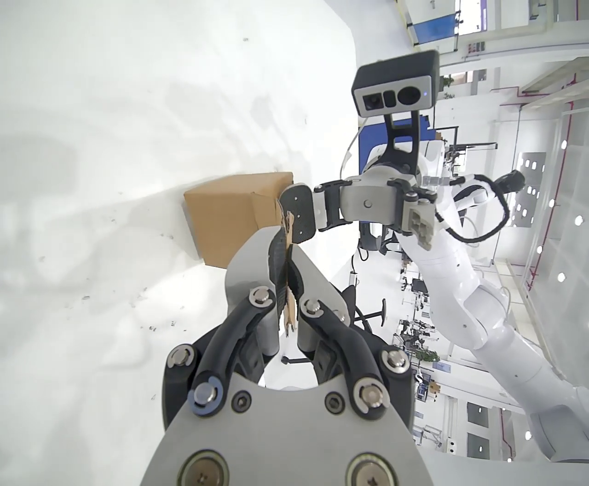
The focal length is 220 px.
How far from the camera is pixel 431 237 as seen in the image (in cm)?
14.6

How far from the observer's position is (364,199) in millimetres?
217

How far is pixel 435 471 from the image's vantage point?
0.28 meters

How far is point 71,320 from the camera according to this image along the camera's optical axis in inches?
6.18

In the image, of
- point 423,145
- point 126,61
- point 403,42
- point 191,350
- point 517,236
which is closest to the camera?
point 191,350

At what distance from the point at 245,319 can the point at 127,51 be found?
0.774 feet

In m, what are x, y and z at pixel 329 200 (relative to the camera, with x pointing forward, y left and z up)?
(0.224, -0.044, 0.049)

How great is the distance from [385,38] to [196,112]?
4569mm

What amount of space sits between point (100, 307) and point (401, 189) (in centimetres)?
26.8

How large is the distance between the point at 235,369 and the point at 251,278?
0.04 meters

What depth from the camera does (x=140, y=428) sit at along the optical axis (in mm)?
206

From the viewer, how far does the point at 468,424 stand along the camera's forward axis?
4676mm

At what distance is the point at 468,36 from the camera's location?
3877 mm

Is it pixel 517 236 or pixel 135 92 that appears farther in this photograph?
pixel 517 236

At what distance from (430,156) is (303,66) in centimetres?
26.5

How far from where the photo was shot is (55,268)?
0.15 m

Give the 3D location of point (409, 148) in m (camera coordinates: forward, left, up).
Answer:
(0.250, -0.143, 0.117)

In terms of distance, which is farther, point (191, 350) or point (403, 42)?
point (403, 42)

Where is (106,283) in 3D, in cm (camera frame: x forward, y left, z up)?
(17.6, 14.9, -2.8)

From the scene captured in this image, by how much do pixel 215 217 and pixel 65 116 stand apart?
128 mm

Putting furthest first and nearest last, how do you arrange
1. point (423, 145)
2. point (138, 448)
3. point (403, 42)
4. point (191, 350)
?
point (403, 42)
point (423, 145)
point (138, 448)
point (191, 350)

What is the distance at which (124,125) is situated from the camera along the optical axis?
0.567 ft

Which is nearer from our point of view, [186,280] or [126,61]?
[126,61]
